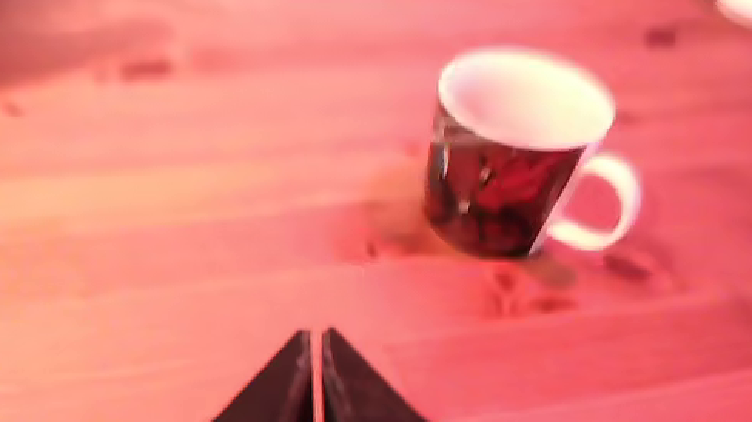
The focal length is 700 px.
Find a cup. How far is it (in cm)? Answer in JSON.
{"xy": [523, 122], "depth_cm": 36.4}
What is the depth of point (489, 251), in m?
0.356
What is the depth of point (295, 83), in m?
0.466
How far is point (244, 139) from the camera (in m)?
0.418
